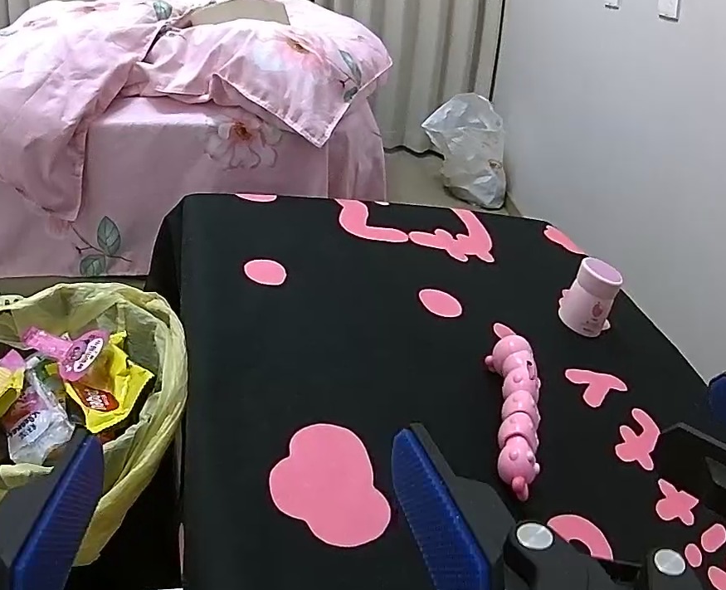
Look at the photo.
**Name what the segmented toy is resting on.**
The cloth-covered table

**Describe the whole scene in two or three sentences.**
A table covered with a black cloth patterned in pink shapes holds a segmented pink toy and a small pink container. To the left is a bin lined with a yellowish bag and filled with wrappers, and behind the table are a bed with pink floral bedding and a white plastic bag on the floor. Parts of a gripper with blue pads show along the bottom edge.

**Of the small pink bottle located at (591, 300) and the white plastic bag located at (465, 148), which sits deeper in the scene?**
the white plastic bag

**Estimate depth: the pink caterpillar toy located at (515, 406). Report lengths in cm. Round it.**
35 centimetres

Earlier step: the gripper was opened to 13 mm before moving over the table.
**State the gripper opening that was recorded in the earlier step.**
The gripper was opened to 13 mm.

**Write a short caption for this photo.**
Gripper over a table in a bedroom

